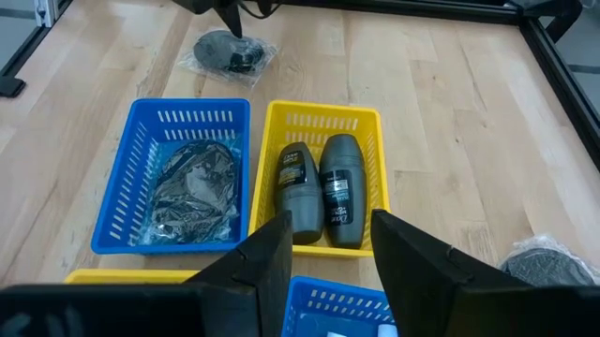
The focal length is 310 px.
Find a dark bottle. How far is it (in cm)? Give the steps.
Pixel: (298, 193)
Endpoints: (275, 193), (321, 193)
Size in the image = 321 - 275 = 46 px
Physical size ~ 4.2 cm
Depth = focal length * physical size / size in the image = 310 * 4.2 / 46 = 28.3 cm
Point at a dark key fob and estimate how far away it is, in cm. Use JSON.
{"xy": [11, 84], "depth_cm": 35.6}
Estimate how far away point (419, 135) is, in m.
0.373
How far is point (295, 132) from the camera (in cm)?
32.9
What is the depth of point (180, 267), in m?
0.273
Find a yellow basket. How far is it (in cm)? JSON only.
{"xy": [301, 122], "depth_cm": 32.0}
